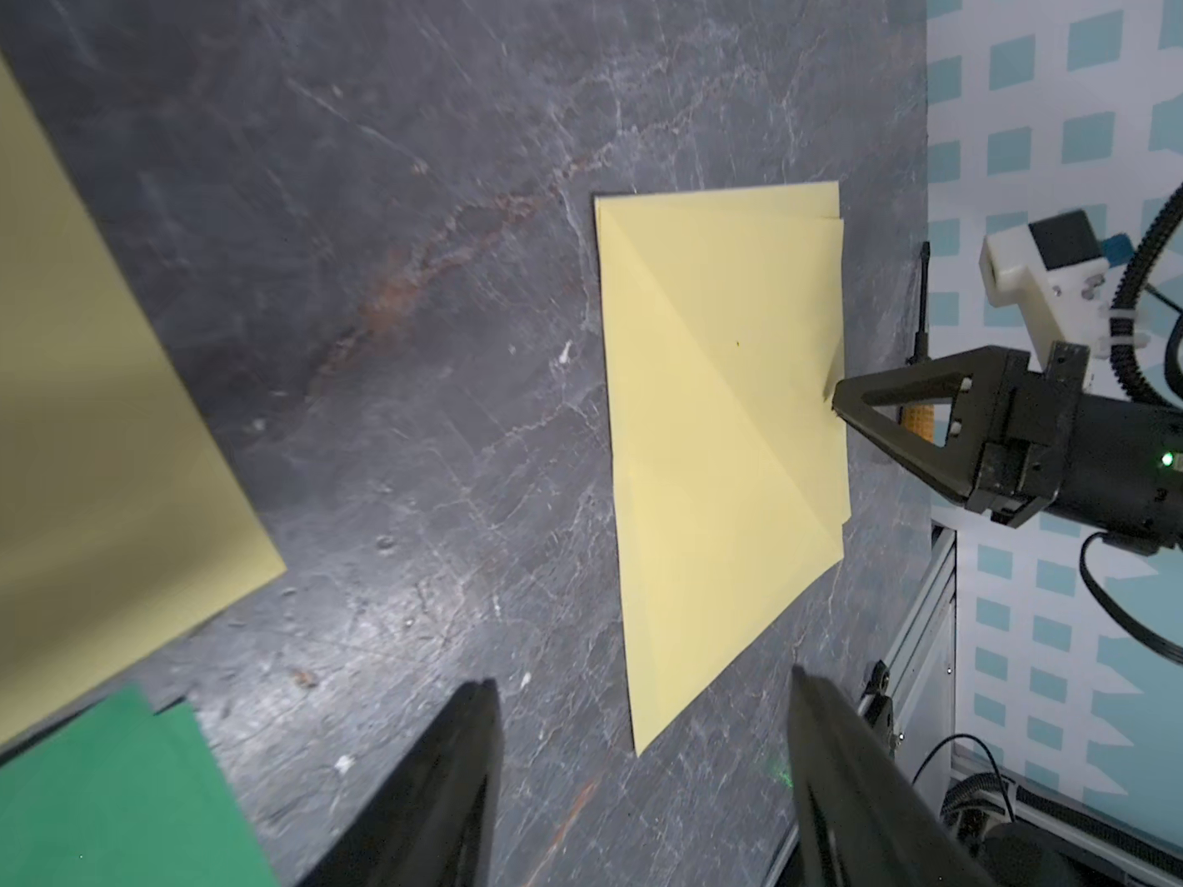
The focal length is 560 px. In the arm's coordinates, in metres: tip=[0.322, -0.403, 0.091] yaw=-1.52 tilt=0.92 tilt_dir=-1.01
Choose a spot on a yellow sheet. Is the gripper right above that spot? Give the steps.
Yellow sheet: at (720, 268)
Going straight down, the gripper lands at: (420, 599)
Error right in the picture ≈ 0.130 m
Error up in the picture ≈ 0.093 m
Picture right, in the arm's axes = (cos(yaw), sin(yaw)) = (cos(-1.52), sin(-1.52)) = (0.051, -0.999)
Picture up, in the arm's axes = (-sin(yaw), cos(yaw)) = (0.999, 0.051)
Move = error right × picture right + error up × picture up = 0.130 × (0.051, -0.999) + 0.093 × (0.999, 0.051) = (0.100, -0.125) m
New position = tip + move = (0.322, -0.403) + (0.100, -0.125) = (0.422, -0.528) m
Distance to move = √(0.100² + (-0.125)²) = 0.160 m
Lined up (within 0.02 m)? 0.160 ≥ 0.02, so no
